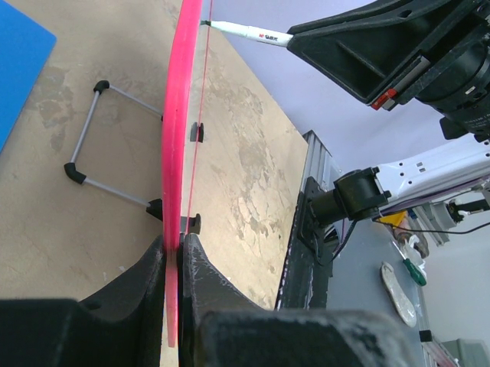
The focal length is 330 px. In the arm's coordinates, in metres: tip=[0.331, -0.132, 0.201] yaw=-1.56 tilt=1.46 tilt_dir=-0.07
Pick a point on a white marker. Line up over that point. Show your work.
White marker: at (271, 37)
Going straight down, the gripper lands at: (38, 316)
Gap right in the picture ~ 0.056 m
Gap up in the picture ~ 0.179 m
Picture right, in the arm's axes = (cos(yaw), sin(yaw)) = (cos(-1.56), sin(-1.56)) = (0.011, -1.000)
Picture up, in the arm's axes = (-sin(yaw), cos(yaw)) = (1.000, 0.011)
Move = gap right * picture right + gap up * picture up = 0.056 * (0.011, -1.000) + 0.179 * (1.000, 0.011) = (0.180, -0.054) m
Goal = tip + move = (0.331, -0.132) + (0.180, -0.054) = (0.511, -0.186) m
Length of the move = sqrt(0.180**2 + (-0.054)**2) = 0.188 m
Lined up to begin with (within 0.02 m)? 0.188 >= 0.02, so no
